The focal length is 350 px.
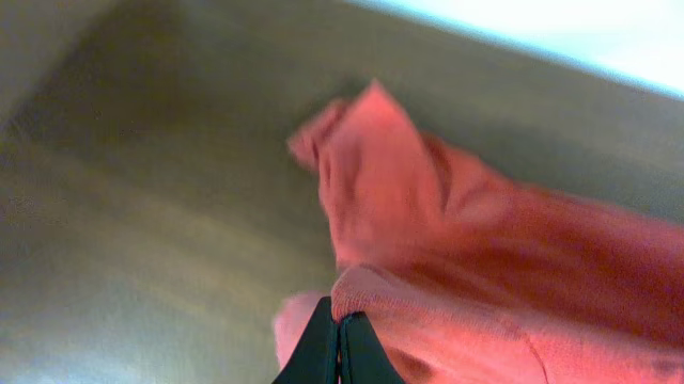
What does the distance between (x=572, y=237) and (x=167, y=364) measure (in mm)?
470

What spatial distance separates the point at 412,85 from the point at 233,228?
32.1cm

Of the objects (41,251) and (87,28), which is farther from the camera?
(87,28)

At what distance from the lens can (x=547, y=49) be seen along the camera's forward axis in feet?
1.683

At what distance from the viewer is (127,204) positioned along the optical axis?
1.389ft

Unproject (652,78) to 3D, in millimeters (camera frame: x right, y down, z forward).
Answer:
(445, -165, 494)

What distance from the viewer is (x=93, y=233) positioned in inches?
16.05

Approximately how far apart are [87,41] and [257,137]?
32.8cm

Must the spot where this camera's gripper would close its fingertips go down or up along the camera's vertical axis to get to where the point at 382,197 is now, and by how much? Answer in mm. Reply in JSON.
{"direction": "up", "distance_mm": 28}

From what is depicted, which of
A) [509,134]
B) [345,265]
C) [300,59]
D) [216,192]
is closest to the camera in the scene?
[345,265]

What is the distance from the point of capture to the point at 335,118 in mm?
468

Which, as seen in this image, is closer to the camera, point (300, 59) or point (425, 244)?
point (425, 244)

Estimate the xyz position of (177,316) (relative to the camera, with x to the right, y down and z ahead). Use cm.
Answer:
(-17.8, 13.4, 37.2)

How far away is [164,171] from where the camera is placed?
443mm

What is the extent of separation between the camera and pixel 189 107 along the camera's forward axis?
485 mm

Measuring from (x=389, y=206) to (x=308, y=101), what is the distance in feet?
0.649

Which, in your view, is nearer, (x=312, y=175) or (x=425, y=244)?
(x=425, y=244)

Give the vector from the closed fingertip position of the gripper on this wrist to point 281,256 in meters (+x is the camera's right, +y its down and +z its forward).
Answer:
(-0.070, 0.040, 0.307)

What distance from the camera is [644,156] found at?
47.0 centimetres

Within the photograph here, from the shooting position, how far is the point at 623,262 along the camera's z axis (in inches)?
15.49

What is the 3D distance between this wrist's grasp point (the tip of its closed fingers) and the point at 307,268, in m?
0.309

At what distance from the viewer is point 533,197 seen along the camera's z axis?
1.396 ft

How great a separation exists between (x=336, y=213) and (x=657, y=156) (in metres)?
0.450

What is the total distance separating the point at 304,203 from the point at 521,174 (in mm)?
285

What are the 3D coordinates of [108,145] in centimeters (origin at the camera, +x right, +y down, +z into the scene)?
(-31.1, -6.3, 45.6)

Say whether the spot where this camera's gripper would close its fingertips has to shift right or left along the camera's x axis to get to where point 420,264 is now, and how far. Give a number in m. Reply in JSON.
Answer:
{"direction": "right", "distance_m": 0.087}

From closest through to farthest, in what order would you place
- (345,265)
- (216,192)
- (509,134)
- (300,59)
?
(345,265), (216,192), (509,134), (300,59)
